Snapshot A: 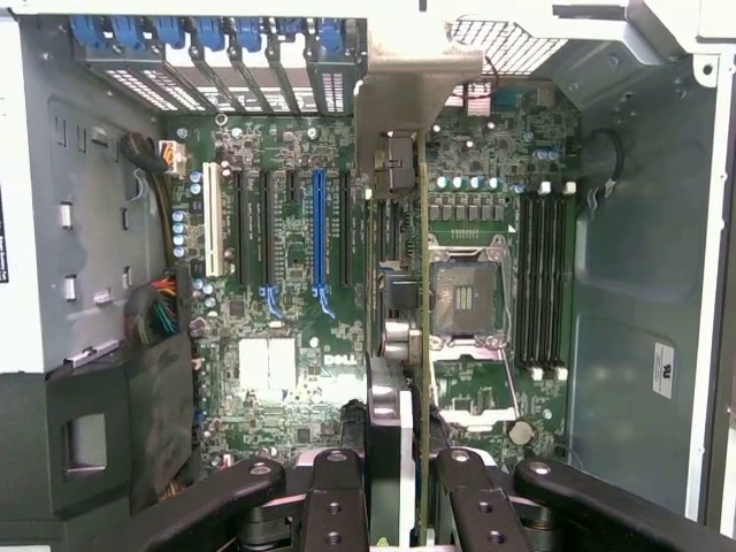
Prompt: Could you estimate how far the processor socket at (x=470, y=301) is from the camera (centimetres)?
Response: Looks like 36.5 cm.

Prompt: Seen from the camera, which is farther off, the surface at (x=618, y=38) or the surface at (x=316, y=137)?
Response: The surface at (x=316, y=137) is more distant.

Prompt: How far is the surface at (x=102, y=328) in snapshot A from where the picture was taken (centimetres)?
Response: 26.8 cm.

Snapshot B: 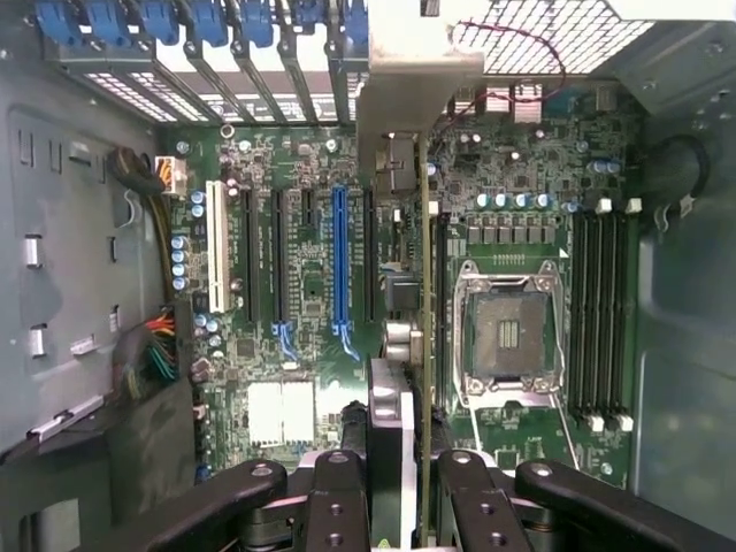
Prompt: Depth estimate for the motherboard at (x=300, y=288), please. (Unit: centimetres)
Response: The depth is 31.0 cm.

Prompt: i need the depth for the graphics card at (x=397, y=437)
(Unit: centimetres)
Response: Around 11.3 cm.

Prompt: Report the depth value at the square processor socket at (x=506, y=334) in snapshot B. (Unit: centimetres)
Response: Somewhere near 31.3 cm.

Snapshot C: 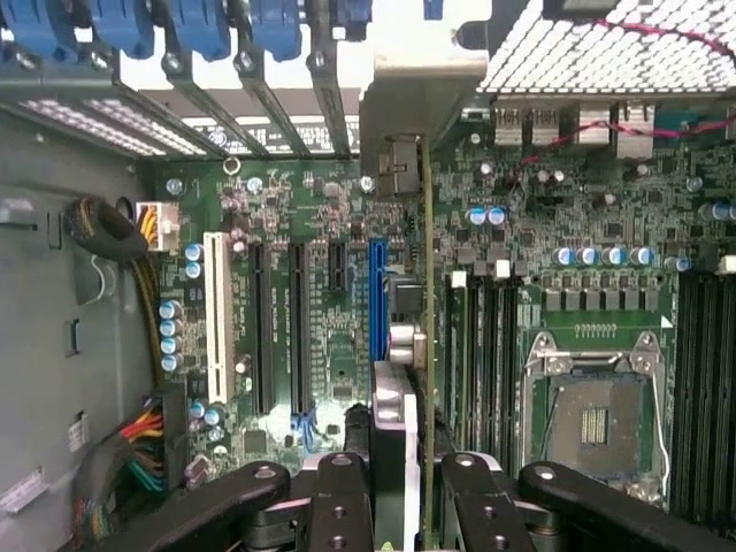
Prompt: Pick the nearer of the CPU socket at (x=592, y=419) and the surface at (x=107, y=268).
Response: It's the surface at (x=107, y=268).

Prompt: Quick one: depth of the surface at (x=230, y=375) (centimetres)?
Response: The camera is 23.2 cm from the surface at (x=230, y=375).

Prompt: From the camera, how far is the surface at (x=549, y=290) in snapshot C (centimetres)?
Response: Maybe 23.6 cm.

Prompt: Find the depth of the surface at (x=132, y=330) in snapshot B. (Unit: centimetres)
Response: Somewhere near 25.7 cm.

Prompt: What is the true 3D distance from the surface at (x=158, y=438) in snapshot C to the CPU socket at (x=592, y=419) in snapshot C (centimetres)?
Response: About 22.4 cm apart.

